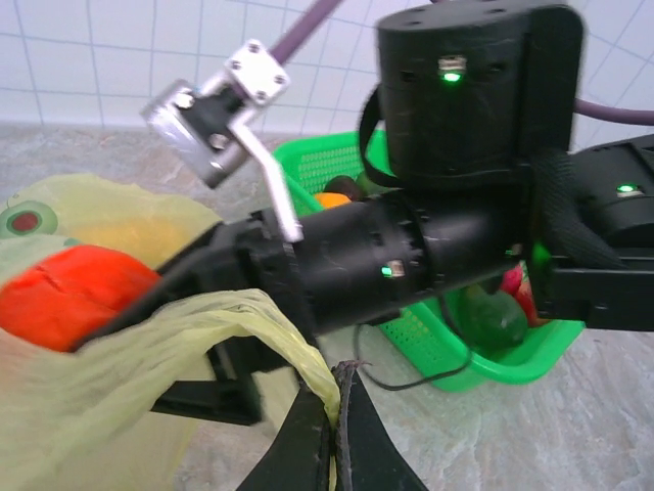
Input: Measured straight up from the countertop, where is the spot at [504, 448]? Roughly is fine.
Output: Relative to the countertop, the height of the spot at [504, 448] is 0 in.
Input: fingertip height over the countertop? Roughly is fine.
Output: The tool tip's height over the countertop is 10 in.
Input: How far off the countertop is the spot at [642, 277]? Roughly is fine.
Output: The spot at [642, 277] is 11 in above the countertop.
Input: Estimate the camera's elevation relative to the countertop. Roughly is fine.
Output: The camera is 13 in above the countertop.
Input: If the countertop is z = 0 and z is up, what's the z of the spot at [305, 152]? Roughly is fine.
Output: The spot at [305, 152] is 4 in above the countertop.
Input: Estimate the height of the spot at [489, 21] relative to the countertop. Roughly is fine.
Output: Relative to the countertop, the height of the spot at [489, 21] is 13 in.
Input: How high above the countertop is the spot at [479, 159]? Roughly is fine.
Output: The spot at [479, 159] is 11 in above the countertop.
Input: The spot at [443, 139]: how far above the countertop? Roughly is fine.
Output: Relative to the countertop, the height of the spot at [443, 139] is 11 in.
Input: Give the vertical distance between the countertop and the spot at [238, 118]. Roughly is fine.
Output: Relative to the countertop, the height of the spot at [238, 118] is 11 in.
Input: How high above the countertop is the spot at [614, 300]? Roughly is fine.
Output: The spot at [614, 300] is 10 in above the countertop.
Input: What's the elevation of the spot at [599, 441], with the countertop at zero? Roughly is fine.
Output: Measured up from the countertop, the spot at [599, 441] is at 0 in.
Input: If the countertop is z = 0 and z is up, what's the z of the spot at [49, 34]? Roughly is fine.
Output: Relative to the countertop, the height of the spot at [49, 34] is 4 in.
